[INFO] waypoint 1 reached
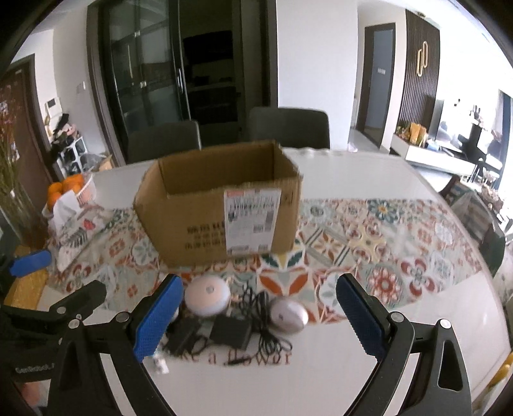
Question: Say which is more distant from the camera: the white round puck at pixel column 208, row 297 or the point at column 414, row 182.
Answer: point at column 414, row 182

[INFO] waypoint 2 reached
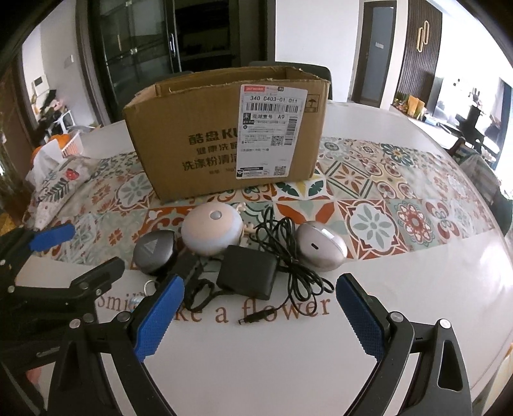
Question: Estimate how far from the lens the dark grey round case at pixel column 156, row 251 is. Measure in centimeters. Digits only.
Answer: 19.3

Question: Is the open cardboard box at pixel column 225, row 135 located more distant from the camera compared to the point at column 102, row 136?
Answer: No

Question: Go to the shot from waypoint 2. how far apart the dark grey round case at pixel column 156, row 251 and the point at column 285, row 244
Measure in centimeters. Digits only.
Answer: 14.7

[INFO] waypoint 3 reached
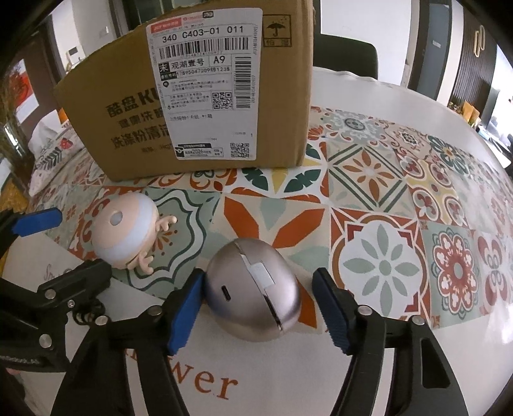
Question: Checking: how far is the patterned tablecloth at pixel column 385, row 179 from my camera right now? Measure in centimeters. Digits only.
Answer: 16.9

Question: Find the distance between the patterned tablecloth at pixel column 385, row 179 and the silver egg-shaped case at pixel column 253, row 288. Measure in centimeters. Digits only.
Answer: 16.8

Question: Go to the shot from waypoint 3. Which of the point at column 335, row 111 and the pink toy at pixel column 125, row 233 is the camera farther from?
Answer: point at column 335, row 111

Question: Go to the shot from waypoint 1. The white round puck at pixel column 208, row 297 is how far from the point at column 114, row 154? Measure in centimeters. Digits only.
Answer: 195.2

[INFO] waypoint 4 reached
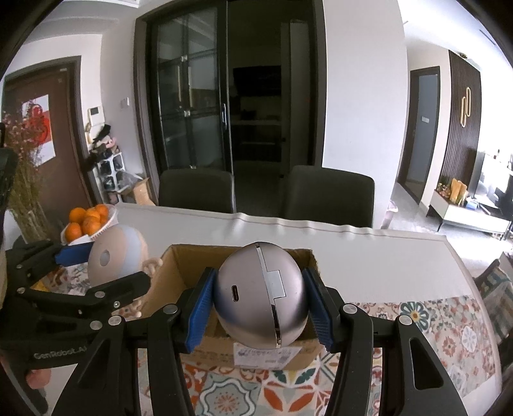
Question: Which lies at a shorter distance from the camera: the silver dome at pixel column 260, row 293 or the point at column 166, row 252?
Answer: silver dome at pixel column 260, row 293

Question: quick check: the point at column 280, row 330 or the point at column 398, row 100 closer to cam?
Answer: point at column 280, row 330

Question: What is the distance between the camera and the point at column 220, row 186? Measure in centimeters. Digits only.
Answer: 71.7

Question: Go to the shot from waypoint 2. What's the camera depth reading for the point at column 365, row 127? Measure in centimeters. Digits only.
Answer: 45.1

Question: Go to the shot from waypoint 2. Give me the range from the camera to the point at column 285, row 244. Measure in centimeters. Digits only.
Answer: 22.9

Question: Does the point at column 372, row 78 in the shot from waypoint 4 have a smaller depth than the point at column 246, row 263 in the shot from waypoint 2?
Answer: No

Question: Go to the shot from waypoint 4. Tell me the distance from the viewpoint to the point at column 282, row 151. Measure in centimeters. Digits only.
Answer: 160.3

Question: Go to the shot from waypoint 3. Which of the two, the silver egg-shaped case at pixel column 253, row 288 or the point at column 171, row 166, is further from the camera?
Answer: point at column 171, row 166

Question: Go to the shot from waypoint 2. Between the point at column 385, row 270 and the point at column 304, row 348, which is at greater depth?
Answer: point at column 385, row 270

